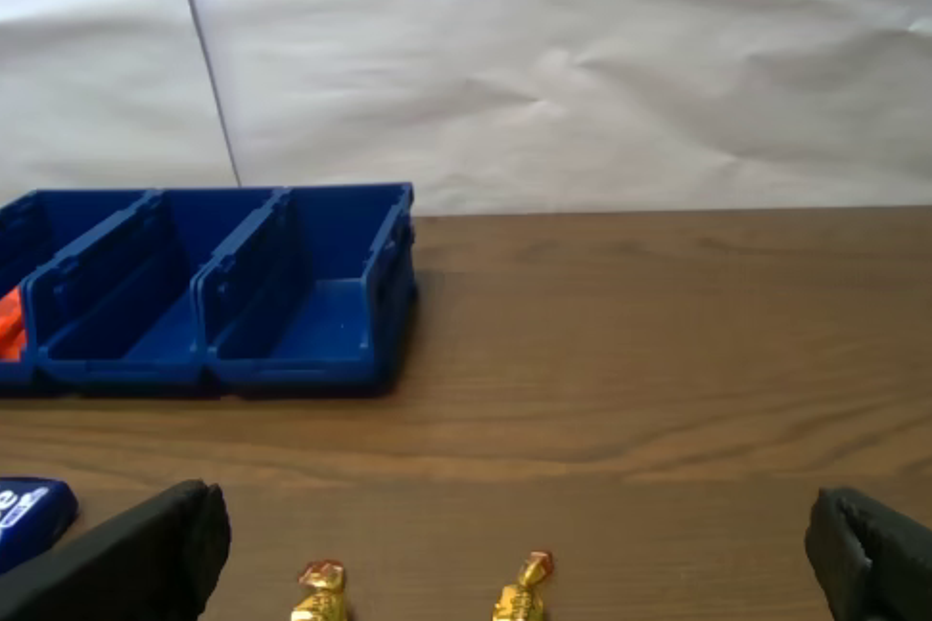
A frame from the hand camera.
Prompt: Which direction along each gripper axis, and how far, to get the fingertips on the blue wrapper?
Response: left by 22.9 centimeters / down by 14.5 centimeters / forward by 12.1 centimeters

